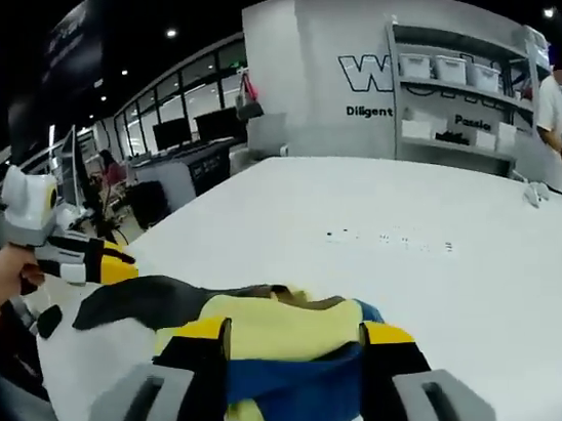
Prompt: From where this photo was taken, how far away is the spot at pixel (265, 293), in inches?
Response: Roughly 9 in.

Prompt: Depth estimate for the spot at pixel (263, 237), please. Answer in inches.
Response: Roughly 16 in.

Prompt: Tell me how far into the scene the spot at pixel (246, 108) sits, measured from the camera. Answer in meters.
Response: Roughly 2.28 m.

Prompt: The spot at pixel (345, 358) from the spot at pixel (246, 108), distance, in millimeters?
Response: Roughly 2549 mm.

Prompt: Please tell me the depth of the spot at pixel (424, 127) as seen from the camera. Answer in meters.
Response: Roughly 1.47 m.

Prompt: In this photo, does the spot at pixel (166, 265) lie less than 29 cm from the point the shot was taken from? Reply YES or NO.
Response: NO.

